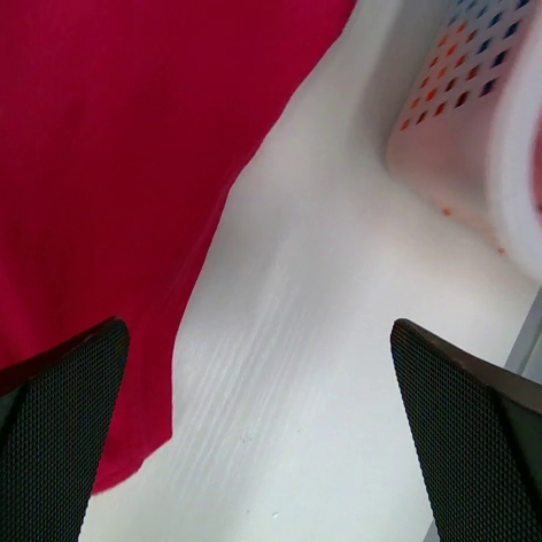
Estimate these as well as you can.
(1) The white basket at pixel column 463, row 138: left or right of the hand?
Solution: right
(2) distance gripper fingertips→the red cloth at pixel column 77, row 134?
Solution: about 9.8cm
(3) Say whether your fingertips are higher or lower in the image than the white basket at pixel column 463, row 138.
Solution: lower
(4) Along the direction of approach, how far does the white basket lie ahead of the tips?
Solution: about 5.5cm
